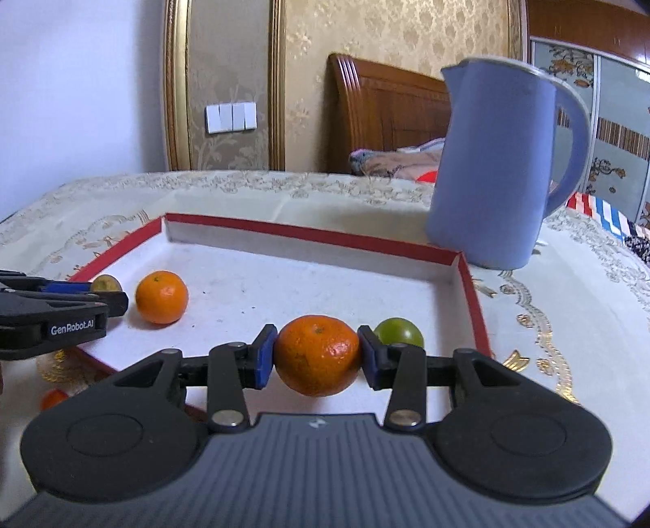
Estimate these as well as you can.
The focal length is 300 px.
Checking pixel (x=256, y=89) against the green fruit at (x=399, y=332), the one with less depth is the green fruit at (x=399, y=332).
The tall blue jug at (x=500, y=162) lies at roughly 10.2 inches from the camera.
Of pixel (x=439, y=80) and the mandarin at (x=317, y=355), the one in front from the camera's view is the mandarin at (x=317, y=355).
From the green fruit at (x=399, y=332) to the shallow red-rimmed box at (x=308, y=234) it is 5.5 inches.
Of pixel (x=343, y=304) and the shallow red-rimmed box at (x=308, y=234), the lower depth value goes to pixel (x=343, y=304).
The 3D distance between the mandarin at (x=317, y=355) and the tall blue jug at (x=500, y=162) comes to 10.8 inches.
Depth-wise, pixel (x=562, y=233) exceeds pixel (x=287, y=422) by 13.2 inches.
